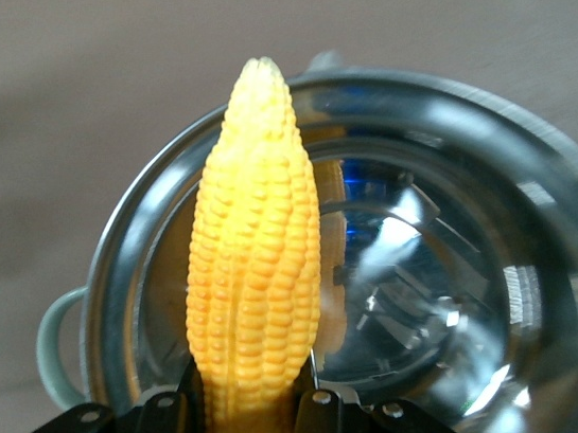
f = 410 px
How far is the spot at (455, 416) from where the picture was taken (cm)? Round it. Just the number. 19
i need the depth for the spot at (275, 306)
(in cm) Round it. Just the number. 12
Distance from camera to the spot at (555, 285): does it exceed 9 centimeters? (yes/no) Yes
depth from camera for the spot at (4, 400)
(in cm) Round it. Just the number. 35
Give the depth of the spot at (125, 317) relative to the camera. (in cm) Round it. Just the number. 18
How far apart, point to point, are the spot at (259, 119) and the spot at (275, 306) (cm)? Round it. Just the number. 5
